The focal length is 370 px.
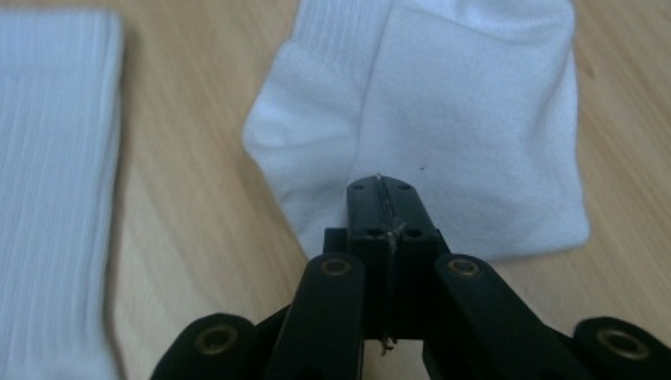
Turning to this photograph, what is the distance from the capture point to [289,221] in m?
0.109

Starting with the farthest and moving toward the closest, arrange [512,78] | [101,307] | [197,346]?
[512,78]
[101,307]
[197,346]

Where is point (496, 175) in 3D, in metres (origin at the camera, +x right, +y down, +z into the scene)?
(0.045, -0.004, 0.103)

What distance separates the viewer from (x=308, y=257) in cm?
11.0

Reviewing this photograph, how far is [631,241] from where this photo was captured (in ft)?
0.407

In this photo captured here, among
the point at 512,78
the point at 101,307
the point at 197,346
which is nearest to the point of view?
the point at 197,346

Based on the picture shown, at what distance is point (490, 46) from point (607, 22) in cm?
6.3

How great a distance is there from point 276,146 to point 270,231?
0.026m

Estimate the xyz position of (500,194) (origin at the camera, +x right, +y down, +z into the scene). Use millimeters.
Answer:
(50, 1, 111)

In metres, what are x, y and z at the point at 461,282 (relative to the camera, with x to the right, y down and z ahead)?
(0.023, 0.017, 0.067)

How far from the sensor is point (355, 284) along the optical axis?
6.7cm

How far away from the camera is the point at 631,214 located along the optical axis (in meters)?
0.126

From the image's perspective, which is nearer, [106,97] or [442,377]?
[442,377]

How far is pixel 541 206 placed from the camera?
119 mm

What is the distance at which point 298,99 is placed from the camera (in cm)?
11.9

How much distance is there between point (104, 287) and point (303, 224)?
57 mm

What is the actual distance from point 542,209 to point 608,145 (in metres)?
0.040

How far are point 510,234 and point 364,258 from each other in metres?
0.065

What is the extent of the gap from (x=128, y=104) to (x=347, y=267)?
8.8cm

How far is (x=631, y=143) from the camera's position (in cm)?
13.2

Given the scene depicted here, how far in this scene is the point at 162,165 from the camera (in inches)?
4.35

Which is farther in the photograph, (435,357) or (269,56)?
(269,56)
